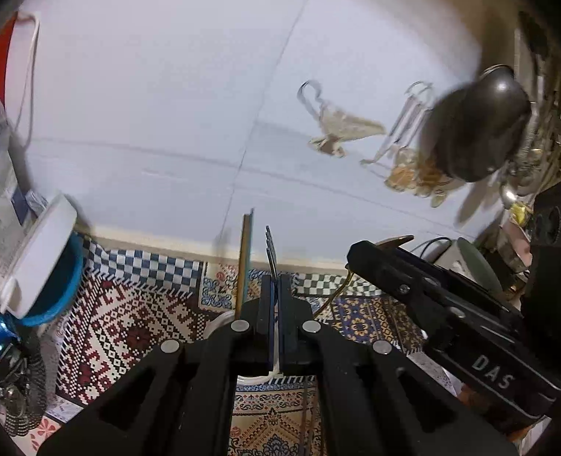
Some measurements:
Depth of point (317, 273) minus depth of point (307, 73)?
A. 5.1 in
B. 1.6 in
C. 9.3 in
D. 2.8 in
C
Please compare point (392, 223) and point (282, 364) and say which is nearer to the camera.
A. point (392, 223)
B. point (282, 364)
B
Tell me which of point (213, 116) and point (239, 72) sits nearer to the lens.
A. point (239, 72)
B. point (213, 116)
A
